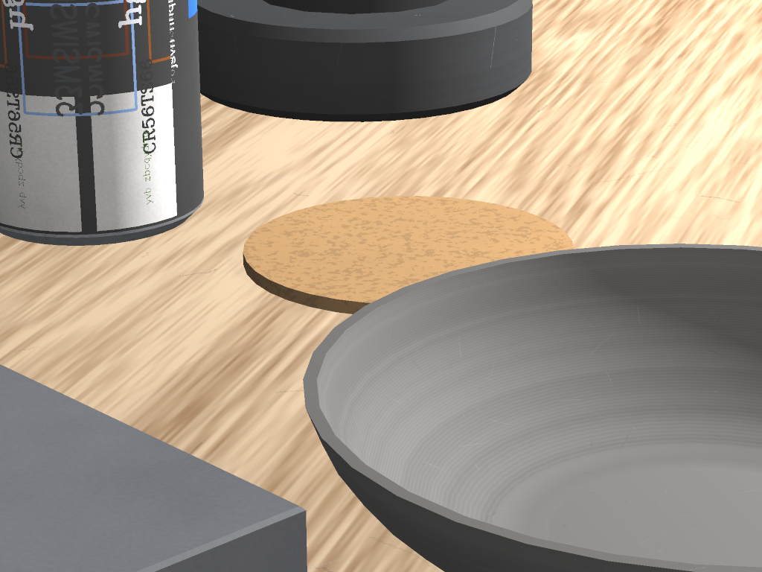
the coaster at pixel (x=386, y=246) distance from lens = 682 mm
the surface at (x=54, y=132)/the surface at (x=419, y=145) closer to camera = the surface at (x=54, y=132)
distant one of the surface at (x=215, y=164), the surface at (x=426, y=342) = the surface at (x=215, y=164)
